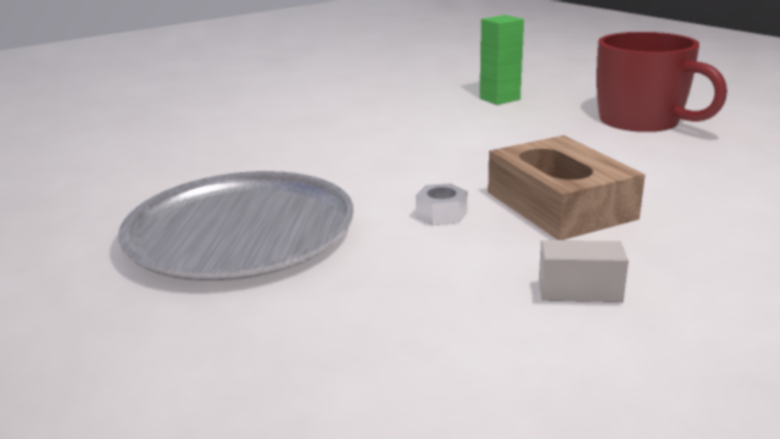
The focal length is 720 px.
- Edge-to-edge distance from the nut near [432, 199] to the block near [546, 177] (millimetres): 31
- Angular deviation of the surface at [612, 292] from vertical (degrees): 0
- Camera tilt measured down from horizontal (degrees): 26
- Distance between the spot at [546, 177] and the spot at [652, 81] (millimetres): 208
